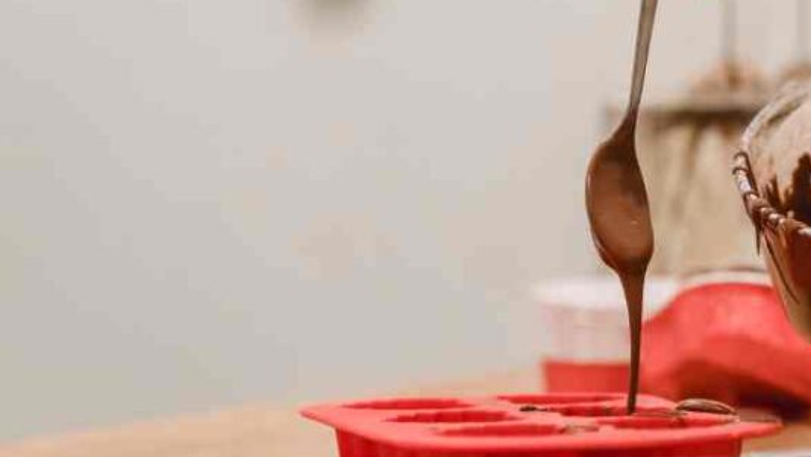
[INFO] the red silicone mold at 529,430 depth (from camera): 1.27 m
